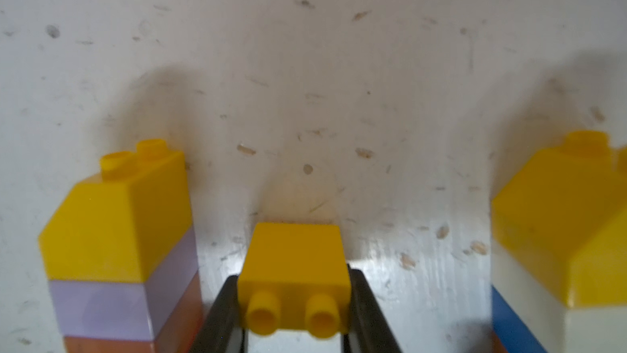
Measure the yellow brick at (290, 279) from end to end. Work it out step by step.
Actual span ~ 3.1 cm
Edge pixels: (239, 278), (350, 282)
Span in the image = sqrt((350 - 239)**2 + (282 - 278)**2) = 111 px
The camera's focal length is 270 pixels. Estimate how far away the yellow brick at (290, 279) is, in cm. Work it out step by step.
Depth = focal length * actual span / span in the image = 270 * 3.1 / 111 = 7.5 cm
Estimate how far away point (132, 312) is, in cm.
8.1
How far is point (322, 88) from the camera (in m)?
0.10
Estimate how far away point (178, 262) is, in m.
0.10
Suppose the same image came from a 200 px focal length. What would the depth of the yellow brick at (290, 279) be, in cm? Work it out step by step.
Depth = focal length * actual span / span in the image = 200 * 3.1 / 111 = 5.6 cm
